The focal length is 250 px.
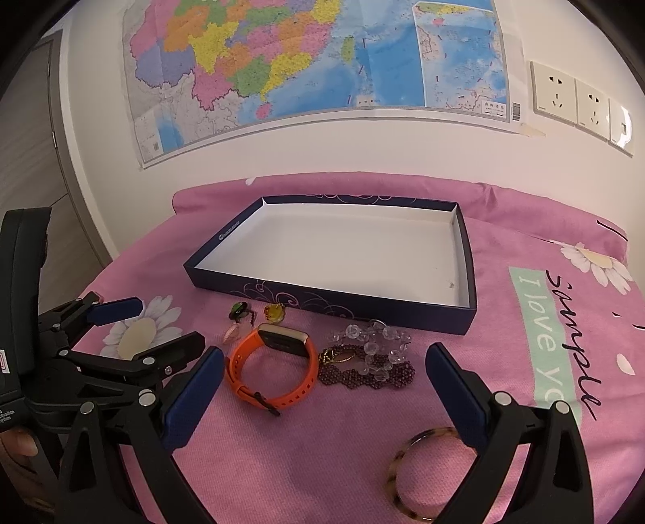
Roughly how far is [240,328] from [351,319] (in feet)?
0.33

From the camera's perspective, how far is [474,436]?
0.06 meters

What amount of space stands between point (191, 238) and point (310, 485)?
1.347 ft

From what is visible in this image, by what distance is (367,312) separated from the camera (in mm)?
193

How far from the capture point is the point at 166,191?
1.950 feet

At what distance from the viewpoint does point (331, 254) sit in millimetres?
278

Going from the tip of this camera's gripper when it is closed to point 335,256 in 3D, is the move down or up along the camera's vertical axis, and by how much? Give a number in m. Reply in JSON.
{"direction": "up", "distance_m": 0.061}

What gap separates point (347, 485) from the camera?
0.10 m

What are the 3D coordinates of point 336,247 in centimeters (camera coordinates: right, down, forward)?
(1.5, -3.6, 28.7)

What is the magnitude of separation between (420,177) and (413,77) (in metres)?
0.16

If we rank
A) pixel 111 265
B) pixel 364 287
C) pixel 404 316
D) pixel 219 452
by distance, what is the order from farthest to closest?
pixel 111 265
pixel 364 287
pixel 404 316
pixel 219 452

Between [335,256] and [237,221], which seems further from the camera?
[237,221]

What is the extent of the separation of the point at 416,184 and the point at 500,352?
0.923 ft

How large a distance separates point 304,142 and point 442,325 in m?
0.37

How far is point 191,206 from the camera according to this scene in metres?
0.53

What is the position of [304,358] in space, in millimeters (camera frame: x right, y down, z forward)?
(-14, 61, 183)

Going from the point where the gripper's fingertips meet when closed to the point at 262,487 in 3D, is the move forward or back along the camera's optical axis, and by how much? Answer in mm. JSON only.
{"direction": "back", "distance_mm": 22}

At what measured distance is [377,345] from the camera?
0.549ft

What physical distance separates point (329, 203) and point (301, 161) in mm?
133

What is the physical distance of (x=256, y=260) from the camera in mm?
294

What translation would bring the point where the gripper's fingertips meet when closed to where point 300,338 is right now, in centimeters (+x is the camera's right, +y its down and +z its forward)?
(-1.7, 0.5, 4.0)

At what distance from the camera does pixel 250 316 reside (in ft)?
0.73

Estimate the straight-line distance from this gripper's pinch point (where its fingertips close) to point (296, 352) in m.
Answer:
0.06

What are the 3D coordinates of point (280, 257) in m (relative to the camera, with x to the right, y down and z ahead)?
(-0.051, -0.025, 0.289)

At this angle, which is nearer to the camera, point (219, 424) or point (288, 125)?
point (219, 424)

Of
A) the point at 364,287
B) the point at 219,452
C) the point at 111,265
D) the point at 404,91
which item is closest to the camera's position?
the point at 219,452

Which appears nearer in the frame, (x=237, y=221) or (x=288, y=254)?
(x=288, y=254)
